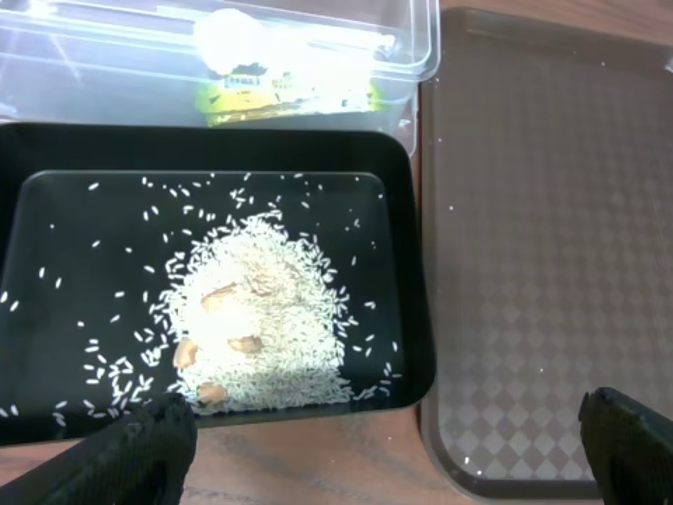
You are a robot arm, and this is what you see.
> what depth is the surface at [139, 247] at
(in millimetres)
313 mm
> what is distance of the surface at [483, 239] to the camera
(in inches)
13.3 in
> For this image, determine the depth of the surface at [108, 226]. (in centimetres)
31.7 cm
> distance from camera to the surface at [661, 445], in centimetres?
6.3 cm
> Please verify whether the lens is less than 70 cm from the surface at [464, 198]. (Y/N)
Y
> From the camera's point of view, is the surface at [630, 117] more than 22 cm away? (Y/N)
Y
